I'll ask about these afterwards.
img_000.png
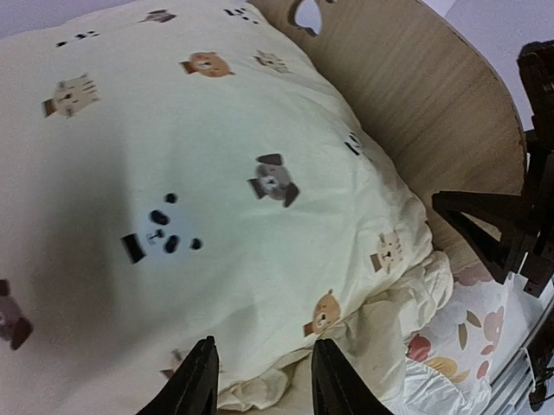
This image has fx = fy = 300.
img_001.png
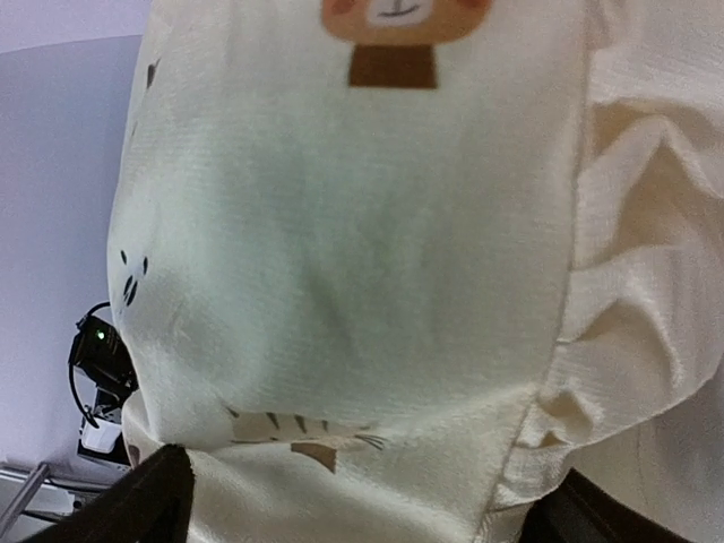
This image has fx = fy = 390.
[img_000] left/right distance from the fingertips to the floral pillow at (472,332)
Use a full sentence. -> Laterally, the floral pillow at (472,332) lies away from the gripper tips by 9.6 in right.
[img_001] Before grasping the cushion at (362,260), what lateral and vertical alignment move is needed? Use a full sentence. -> Before approaching the cushion at (362,260), the arm must first move 0.1 in right and 2.2 in up.
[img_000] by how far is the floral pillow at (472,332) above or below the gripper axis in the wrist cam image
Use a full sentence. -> In the wrist view, the vertical jog that puts the tool tip in line with the floral pillow at (472,332) is 6.6 in down.
